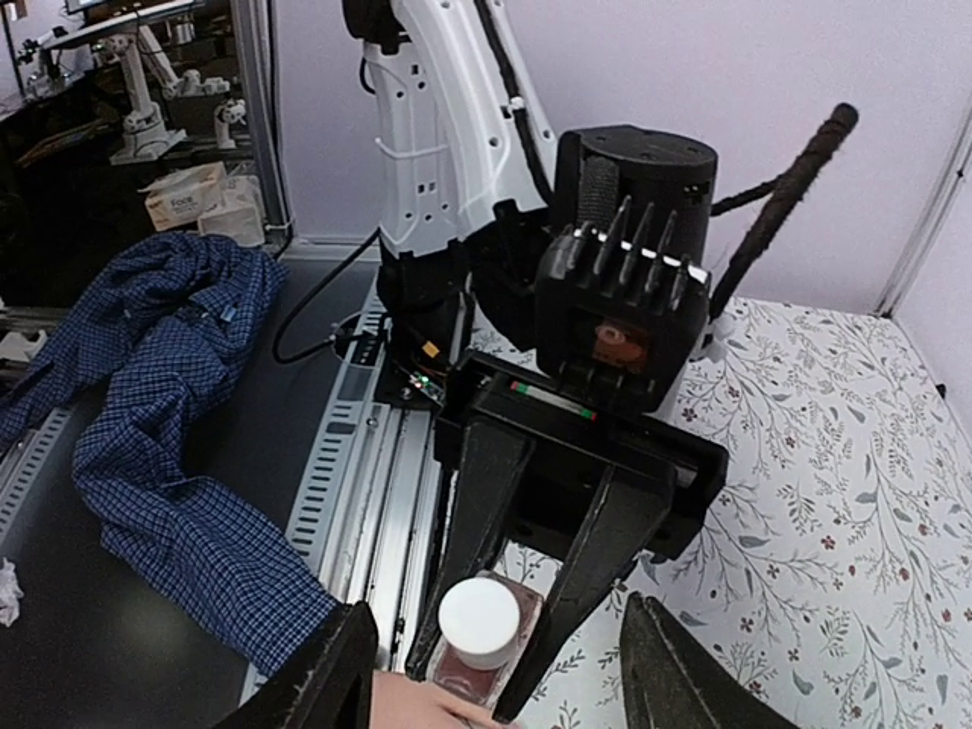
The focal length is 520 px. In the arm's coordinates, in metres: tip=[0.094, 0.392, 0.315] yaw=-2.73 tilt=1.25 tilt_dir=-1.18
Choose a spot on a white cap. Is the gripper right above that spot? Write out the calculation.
White cap: pixel (477, 611)
Where the gripper would land: (494, 626)
Gap right in the image ≈ -0.003 m
Gap up in the image ≈ 0.001 m
Image right, in the arm's axes = (cos(yaw), sin(yaw)) = (cos(-2.73), sin(-2.73)) = (-0.916, -0.400)
Image up, in the arm's axes = (-sin(yaw), cos(yaw)) = (0.400, -0.916)
Move = gap right × image right + gap up × image up = -0.003 × (-0.916, -0.400) + 0.001 × (0.400, -0.916) = (0.003, 0.000) m
New position = tip + move = (0.094, 0.392) + (0.003, 0.000) = (0.097, 0.392) m
Distance to move = √(0.003² + 0.000²) = 0.003 m
Lined up (within 0.02 m)? 0.003 < 0.02, so yes
